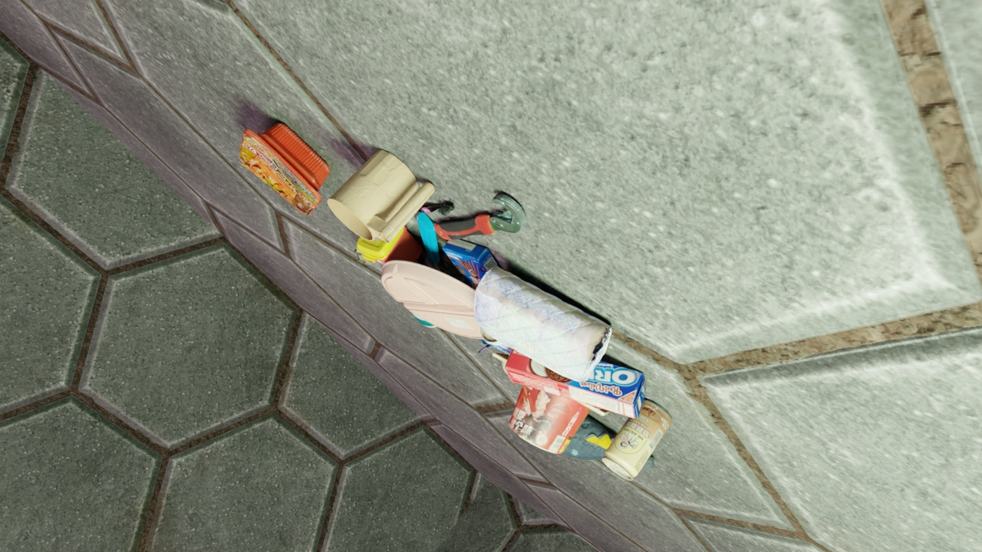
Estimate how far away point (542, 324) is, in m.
0.963
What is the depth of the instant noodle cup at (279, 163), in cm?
122.8
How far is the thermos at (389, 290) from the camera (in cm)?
135.5
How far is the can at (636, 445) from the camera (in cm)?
108.6
